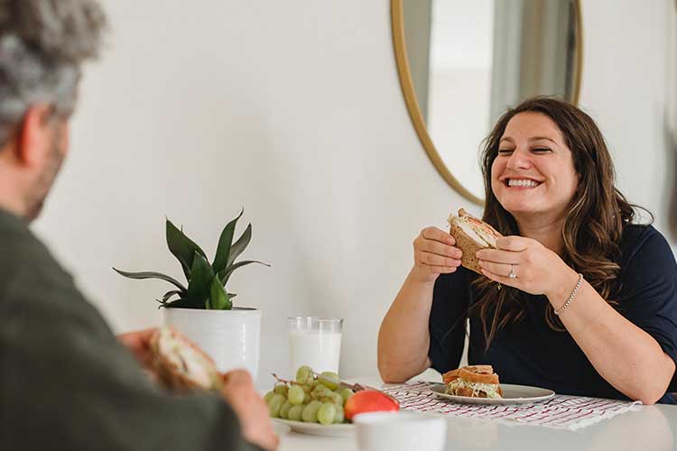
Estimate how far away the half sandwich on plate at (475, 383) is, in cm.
148.0
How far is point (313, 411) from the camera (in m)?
1.107
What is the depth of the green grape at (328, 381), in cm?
118.3
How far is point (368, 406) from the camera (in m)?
1.099
